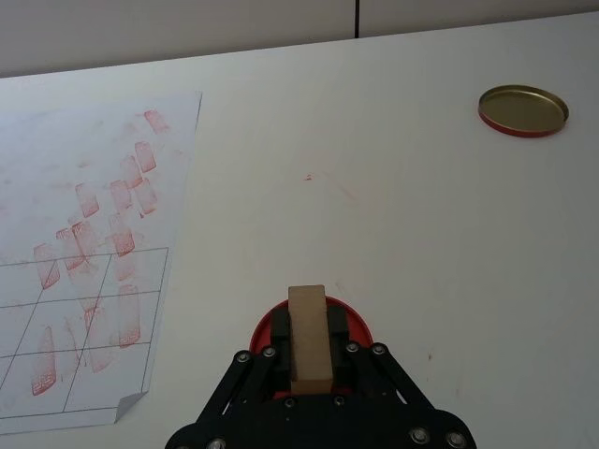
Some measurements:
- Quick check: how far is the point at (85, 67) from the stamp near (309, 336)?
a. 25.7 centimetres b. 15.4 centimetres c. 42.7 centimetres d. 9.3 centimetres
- c
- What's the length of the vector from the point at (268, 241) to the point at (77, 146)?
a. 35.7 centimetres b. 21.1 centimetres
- b
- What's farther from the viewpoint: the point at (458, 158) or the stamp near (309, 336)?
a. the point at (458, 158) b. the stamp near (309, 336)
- a
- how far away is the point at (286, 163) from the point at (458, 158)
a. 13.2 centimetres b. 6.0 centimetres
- a
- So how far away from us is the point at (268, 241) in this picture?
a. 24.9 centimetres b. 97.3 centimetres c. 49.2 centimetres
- a
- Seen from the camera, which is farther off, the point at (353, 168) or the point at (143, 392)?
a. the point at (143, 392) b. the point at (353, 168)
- b
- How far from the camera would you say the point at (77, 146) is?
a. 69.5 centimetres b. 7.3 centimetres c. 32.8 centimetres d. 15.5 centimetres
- c
